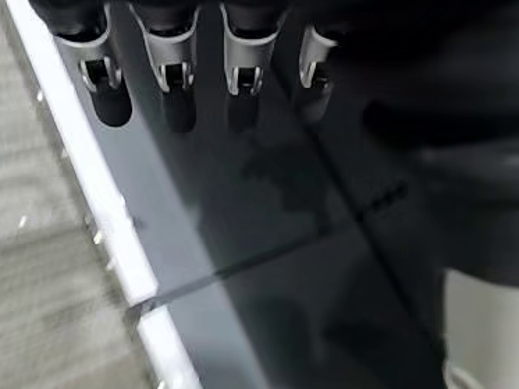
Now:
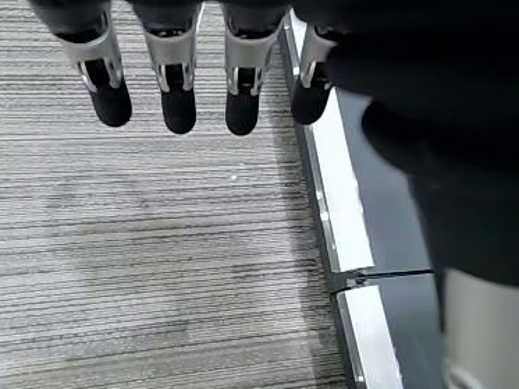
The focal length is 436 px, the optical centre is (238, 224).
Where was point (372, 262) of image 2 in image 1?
[156, 284]
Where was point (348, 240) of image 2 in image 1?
[131, 271]
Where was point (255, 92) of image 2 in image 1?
on the gripper
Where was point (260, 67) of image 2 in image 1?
on the gripper
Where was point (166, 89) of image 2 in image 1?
on the gripper
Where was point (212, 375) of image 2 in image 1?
out of view
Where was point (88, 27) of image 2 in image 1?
on the gripper
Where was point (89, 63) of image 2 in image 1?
on the gripper
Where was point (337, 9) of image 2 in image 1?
on the gripper
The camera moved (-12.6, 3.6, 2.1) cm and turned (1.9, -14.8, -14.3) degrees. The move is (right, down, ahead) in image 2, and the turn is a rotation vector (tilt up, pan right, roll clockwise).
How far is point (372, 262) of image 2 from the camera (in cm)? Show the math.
In image 1: (156, 284)
Lens distortion: small
Corrected for the turn = (156, 284) rotated by (-1.9, 14.8, 14.3) degrees = (254, 290)
Shift in x = 254 - 372 = -118 px
Pixels from centre = 254 - 238 = 16 px
Depth = (focal length * move right - pixels from centre * move ahead) / shift = (436 * (-12.6) - 16 * 2.1) / (-118) = (-5493.6 - 33.6) / (-118) = -5527.2 / (-118) = 46.8 cm
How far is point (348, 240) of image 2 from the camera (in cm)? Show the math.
In image 1: (131, 271)
Lens distortion: small
Corrected for the turn = (131, 271) rotated by (-1.9, 14.8, 14.3) degrees = (235, 271)
Shift in x = 235 - 348 = -113 px
Pixels from centre = 235 - 238 = -3 px
Depth = (focal length * move right - pixels from centre * move ahead) / shift = (436 * (-12.6) - (-3) * 2.1) / (-113) = (-5493.6 - (-6.3)) / (-113) = -5487.3 / (-113) = 48.6 cm
